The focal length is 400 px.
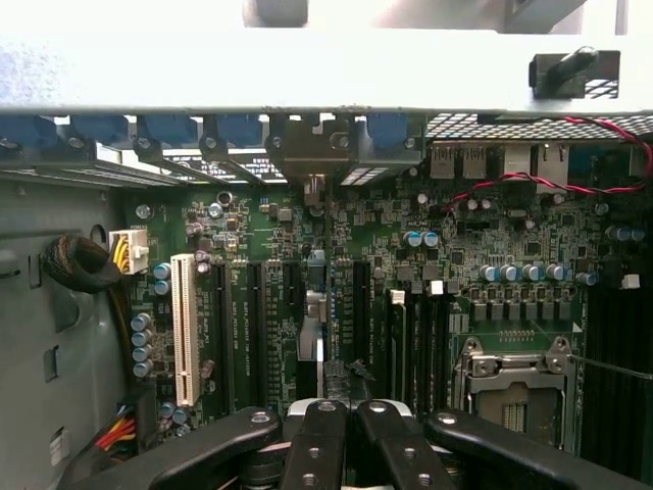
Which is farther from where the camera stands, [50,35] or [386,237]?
[386,237]

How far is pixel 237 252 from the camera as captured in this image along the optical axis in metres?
0.235

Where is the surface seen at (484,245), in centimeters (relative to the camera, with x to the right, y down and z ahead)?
(9.4, -0.3, 23.8)

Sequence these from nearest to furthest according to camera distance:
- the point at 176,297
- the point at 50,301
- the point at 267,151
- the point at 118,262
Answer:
the point at 267,151 → the point at 50,301 → the point at 118,262 → the point at 176,297

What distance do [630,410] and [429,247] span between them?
16.5 centimetres

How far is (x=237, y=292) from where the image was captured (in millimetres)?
236

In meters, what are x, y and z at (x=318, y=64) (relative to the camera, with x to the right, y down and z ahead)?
(-0.001, -0.038, 0.082)

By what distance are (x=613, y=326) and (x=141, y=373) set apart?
0.935 feet

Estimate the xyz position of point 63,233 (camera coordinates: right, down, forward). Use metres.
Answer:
(-0.122, -0.008, 0.185)

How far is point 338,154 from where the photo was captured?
12.1 cm

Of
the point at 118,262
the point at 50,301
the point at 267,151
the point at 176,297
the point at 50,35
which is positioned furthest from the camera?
the point at 176,297

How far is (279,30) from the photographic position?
8.1 cm

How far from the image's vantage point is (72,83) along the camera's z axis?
82 mm

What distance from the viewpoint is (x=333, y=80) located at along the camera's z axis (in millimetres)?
83

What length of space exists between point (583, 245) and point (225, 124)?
0.743 feet

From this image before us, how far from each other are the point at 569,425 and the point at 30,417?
290 millimetres

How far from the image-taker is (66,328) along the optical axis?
18.8 cm

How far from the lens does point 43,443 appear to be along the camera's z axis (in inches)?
6.74

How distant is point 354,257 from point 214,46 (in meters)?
0.167

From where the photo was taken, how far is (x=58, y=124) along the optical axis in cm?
11.8

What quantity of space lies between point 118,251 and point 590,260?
0.269 metres

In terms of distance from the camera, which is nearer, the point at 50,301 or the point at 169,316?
the point at 50,301
